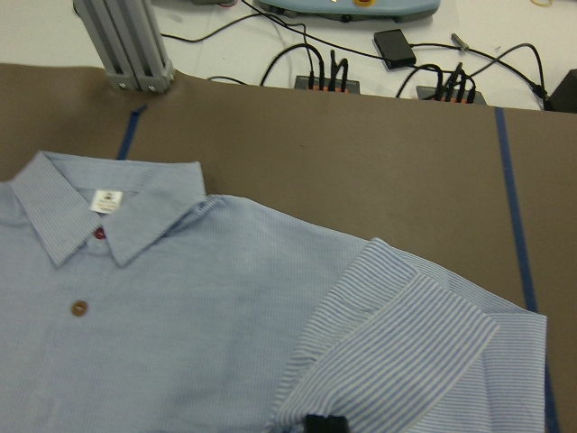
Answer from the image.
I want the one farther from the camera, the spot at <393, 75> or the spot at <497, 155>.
the spot at <393, 75>
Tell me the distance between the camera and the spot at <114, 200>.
0.405 metres
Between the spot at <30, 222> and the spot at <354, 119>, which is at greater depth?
the spot at <354, 119>
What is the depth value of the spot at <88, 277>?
0.366 metres
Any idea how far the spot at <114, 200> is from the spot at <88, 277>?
0.079 metres
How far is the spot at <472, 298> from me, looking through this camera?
0.364 metres
